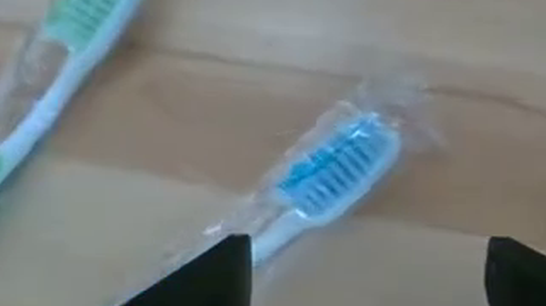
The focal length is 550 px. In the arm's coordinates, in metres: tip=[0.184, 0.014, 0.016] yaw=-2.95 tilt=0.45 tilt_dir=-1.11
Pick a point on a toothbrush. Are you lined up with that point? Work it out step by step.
Toothbrush: pixel (325, 184)
Spot straight below the gripper: (374, 247)
Offset right in the picture: about -0.012 m
Offset up in the picture: about 0.016 m
Picture right, in the arm's axes = (cos(yaw), sin(yaw)) = (cos(-2.95), sin(-2.95)) = (-0.982, -0.190)
Picture up, in the arm's axes = (-sin(yaw), cos(yaw)) = (0.190, -0.982)
Move = offset right * picture right + offset up * picture up = -0.012 * (-0.982, -0.190) + 0.016 * (0.190, -0.982) = (0.015, -0.013) m
Goal = tip + move = (0.184, 0.014) + (0.015, -0.013) = (0.199, 0.001) m
Length of the move = sqrt(0.015^2 + (-0.013)^2) = 0.01985 m
Lined up (within 0.02 m)? 0.01985 < 0.02, so yes
